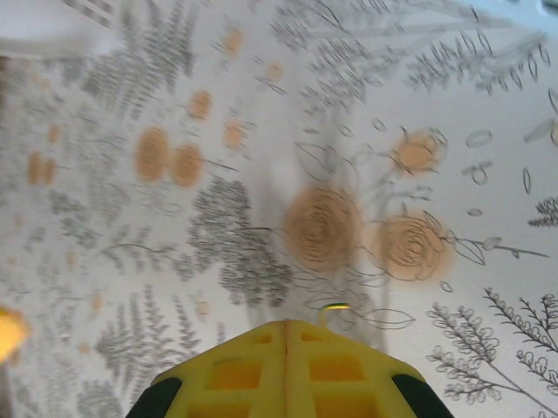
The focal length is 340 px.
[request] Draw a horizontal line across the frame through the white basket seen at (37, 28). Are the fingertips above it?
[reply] no
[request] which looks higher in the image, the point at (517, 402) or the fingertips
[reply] the fingertips
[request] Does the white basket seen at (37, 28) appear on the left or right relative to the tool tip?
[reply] left
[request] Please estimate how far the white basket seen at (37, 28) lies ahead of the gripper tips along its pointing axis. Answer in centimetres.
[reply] approx. 17.9 centimetres
